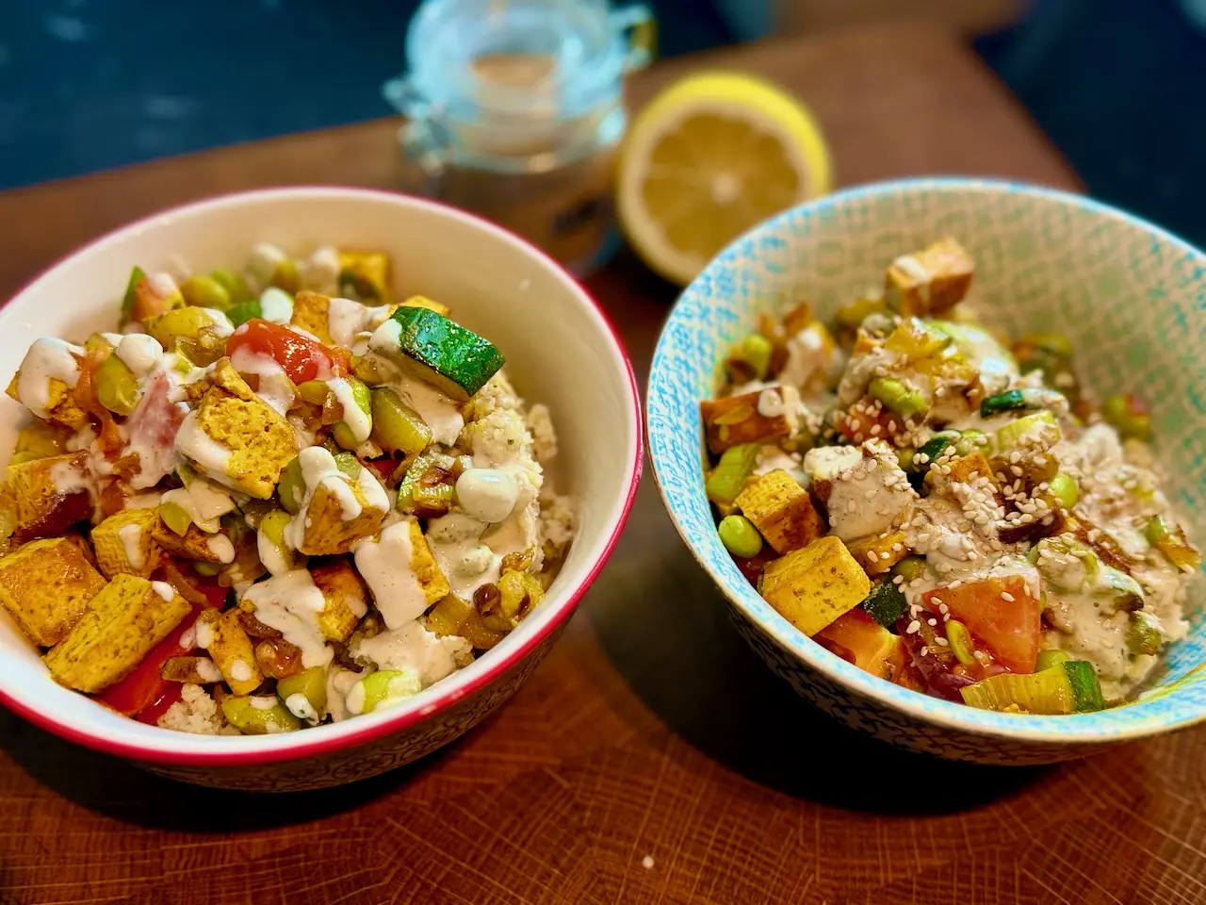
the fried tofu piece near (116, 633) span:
0.029 meters
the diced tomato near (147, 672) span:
0.032 meters
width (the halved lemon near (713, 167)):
0.063 meters
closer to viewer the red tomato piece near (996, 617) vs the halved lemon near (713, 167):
The red tomato piece
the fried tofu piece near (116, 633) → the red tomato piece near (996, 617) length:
0.176 meters
